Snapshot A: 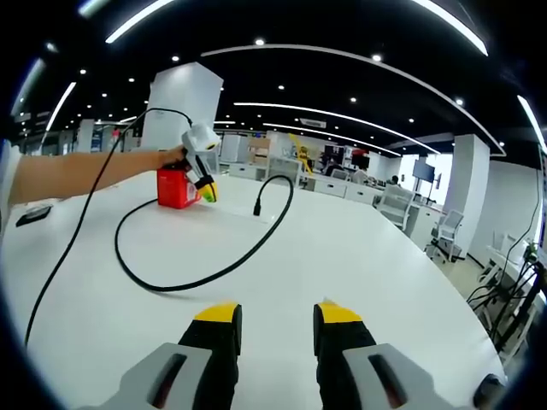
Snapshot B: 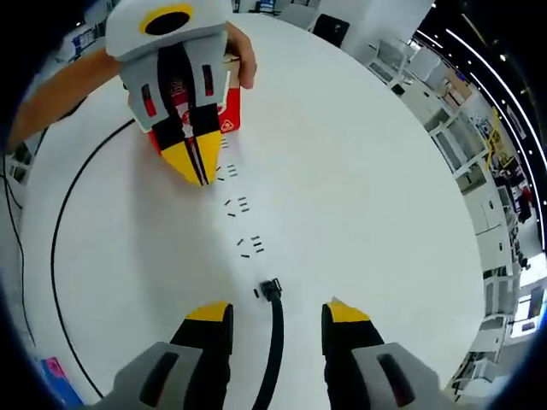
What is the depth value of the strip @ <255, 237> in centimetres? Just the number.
17.0
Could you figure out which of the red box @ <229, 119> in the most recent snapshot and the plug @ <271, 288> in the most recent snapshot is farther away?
red box
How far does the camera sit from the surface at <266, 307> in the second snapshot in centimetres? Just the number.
14.9
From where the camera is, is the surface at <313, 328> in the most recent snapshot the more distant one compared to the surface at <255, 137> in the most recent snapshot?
No
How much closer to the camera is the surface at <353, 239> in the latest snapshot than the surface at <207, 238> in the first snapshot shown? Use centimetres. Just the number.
11.2
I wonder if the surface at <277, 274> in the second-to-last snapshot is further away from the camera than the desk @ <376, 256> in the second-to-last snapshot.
No
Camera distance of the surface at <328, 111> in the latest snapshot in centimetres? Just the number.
26.3
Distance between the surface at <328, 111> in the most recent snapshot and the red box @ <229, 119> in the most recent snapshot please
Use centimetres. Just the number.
17.7
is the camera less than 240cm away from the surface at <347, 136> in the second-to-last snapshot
No
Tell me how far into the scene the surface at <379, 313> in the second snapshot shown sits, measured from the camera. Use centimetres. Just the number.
16.3
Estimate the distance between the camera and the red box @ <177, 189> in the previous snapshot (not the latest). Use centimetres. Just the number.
38.8
